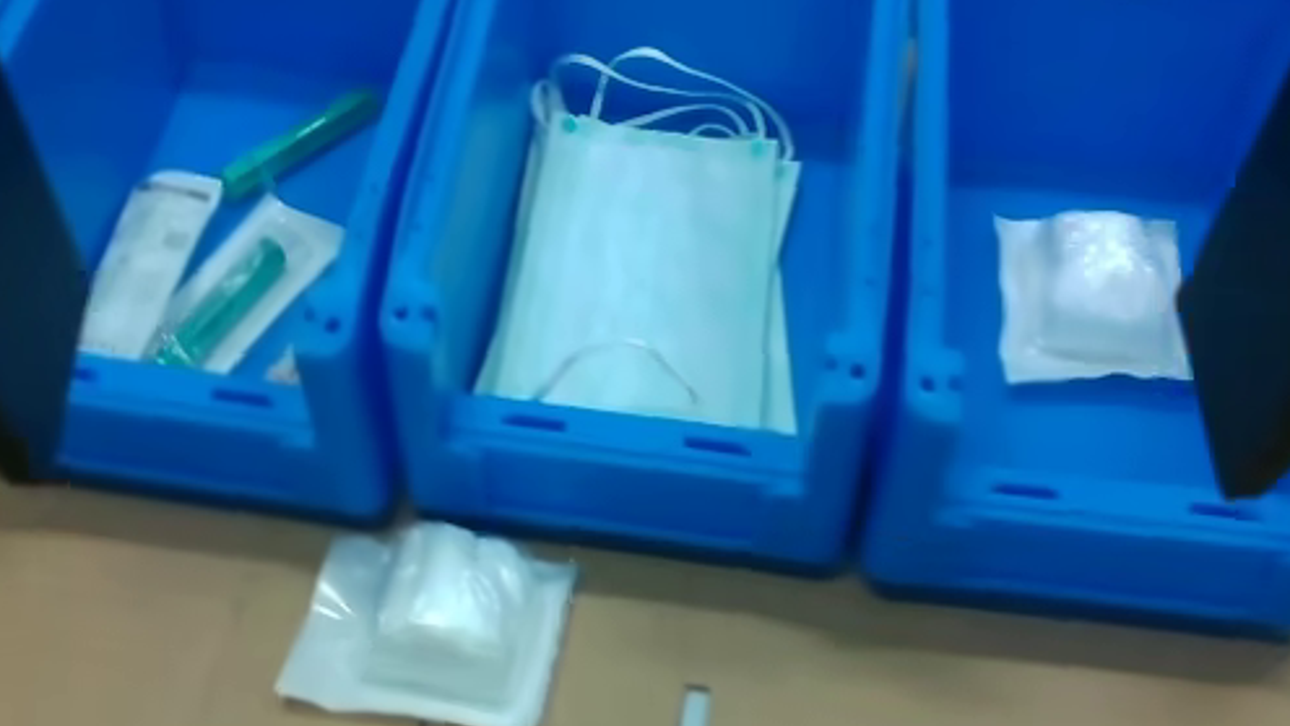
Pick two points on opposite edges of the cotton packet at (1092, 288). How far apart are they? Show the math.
Physical span ≈ 6.2 cm
Edge pixels: (1090, 211), (1095, 375)
Span in the image = √((1095 − 1090)² + (375 − 211)²) = 164 px
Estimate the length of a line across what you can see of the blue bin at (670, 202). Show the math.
Physical span ≈ 14.8 cm
Edge pixels: (412, 181), (889, 221)
Span in the image = √((889 − 412)² + (221 − 181)²) = 479 px
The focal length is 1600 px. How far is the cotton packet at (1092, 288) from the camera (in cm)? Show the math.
Distance from the camera = focal length × physical span / span in the image = 1600 × 6.2 / 164 = 60.5 cm
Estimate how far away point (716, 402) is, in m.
0.580
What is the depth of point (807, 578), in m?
0.553
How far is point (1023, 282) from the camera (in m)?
0.616
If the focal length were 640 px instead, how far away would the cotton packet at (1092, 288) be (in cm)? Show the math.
Distance from the camera = focal length × physical span / span in the image = 640 × 6.2 / 164 = 24.2 cm
